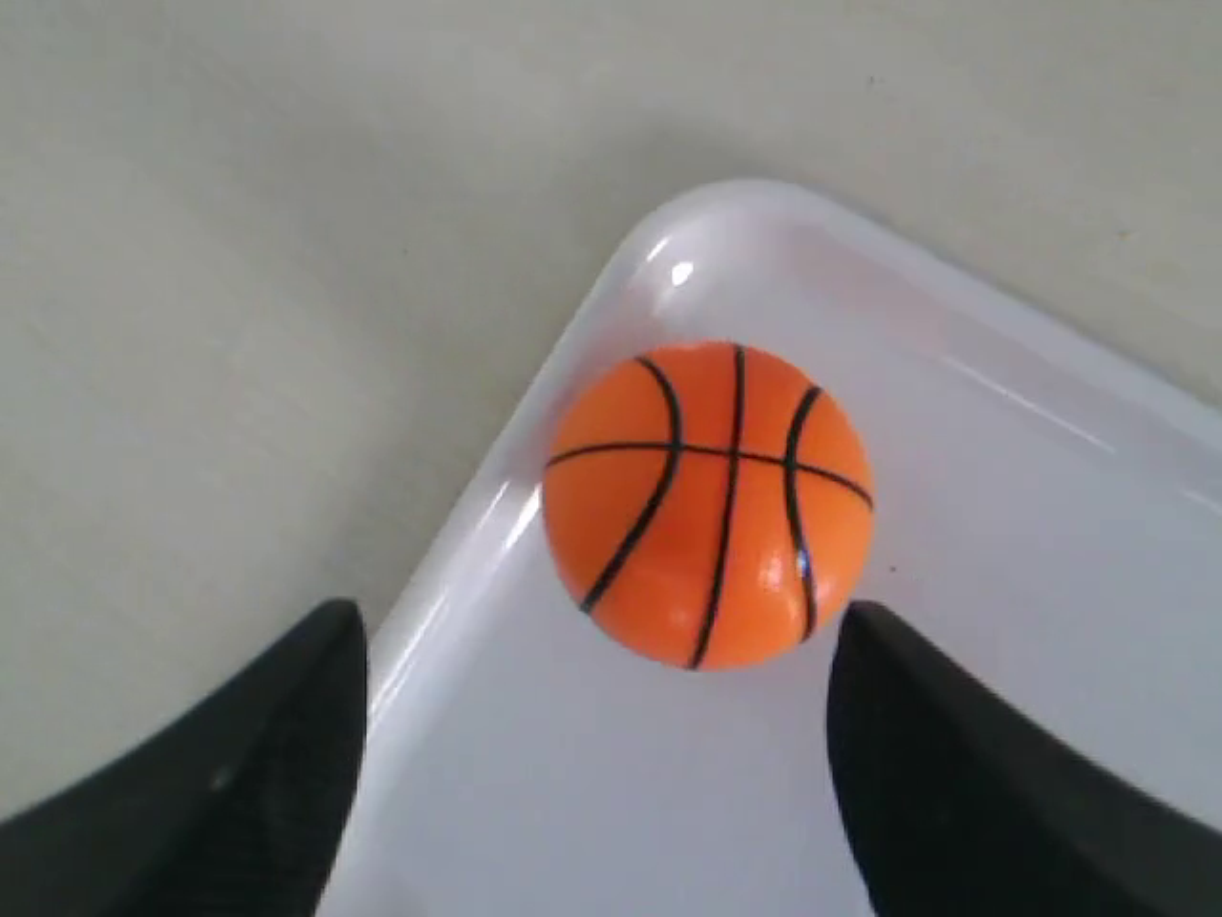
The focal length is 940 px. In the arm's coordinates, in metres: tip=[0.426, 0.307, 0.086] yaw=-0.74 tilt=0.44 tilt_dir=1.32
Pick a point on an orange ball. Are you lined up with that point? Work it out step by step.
Orange ball: pixel (707, 501)
Where the gripper would land: (642, 625)
Offset right in the image ≈ 0.011 m
Offset up in the image ≈ 0.019 m
Image right, in the arm's axes = (cos(yaw), sin(yaw)) = (cos(-0.74), sin(-0.74)) = (0.738, -0.674)
Image up, in the arm's axes = (-sin(yaw), cos(yaw)) = (0.674, 0.738)
Move = offset right × image right + offset up × image up = 0.011 × (0.738, -0.674) + 0.019 × (0.674, 0.738) = (0.021, 0.007) m
New position = tip + move = (0.426, 0.307) + (0.021, 0.007) = (0.447, 0.314) m
Length of the move = √(0.021² + 0.007²) = 0.022 m
Lined up (within 0.02 m)? 0.022 ≥ 0.02, so no
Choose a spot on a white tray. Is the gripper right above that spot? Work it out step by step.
White tray: pixel (1032, 633)
Where the gripper would land: (642, 625)
Offset right in the image ≈ 0.069 m
Offset up in the image ≈ -0.007 m
Image right, in the arm's axes = (cos(yaw), sin(yaw)) = (cos(-0.74), sin(-0.74)) = (0.738, -0.674)
Image up, in the arm's axes = (-sin(yaw), cos(yaw)) = (0.674, 0.738)
Move = offset right × image right + offset up × image up = 0.069 × (0.738, -0.674) + (-0.007) × (0.674, 0.738) = (0.046, -0.052) m
New position = tip + move = (0.426, 0.307) + (0.046, -0.052) = (0.472, 0.255) m
Length of the move = √(0.046² + (-0.052)²) = 0.069 m
Lined up (within 0.02 m)? 0.069 ≥ 0.02, so no
